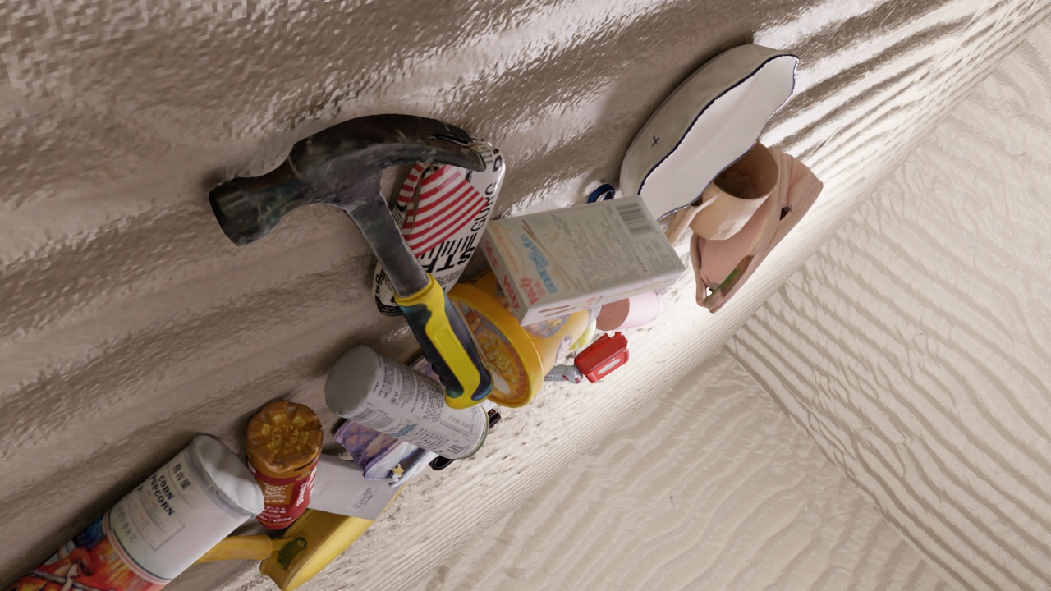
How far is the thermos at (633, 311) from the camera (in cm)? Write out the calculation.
Edge pixels: (596, 321), (663, 304)
True size across the view: about 9.6 cm
Apparent size = sqrt((663 - 596)^2 + (321 - 304)^2) = 69 px
Focal length: about 750 px
Depth = focal length * true size / apparent size = 750 * 9.6 / 69 = 104.3 cm
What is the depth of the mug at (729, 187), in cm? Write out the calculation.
Edge pixels: (673, 243), (773, 154)
True size across the view: about 15.4 cm
Apparent size = sqrt((773 - 673)^2 + (243 - 154)^2) = 134 px
Depth = focal length * true size / apparent size = 750 * 15.4 / 134 = 86.2 cm
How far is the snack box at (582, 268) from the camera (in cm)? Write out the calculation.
Edge pixels: (493, 275), (664, 232)
True size across the view: about 14.4 cm
Apparent size = sqrt((664 - 493)^2 + (275 - 232)^2) = 176 px
Depth = focal length * true size / apparent size = 750 * 14.4 / 176 = 61.4 cm
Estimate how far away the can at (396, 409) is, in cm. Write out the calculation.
Edge pixels: (329, 369), (482, 445)
True size across the view: about 14.3 cm
Apparent size = sqrt((482 - 329)^2 + (445 - 369)^2) = 171 px
Depth = focal length * true size / apparent size = 750 * 14.3 / 171 = 62.7 cm
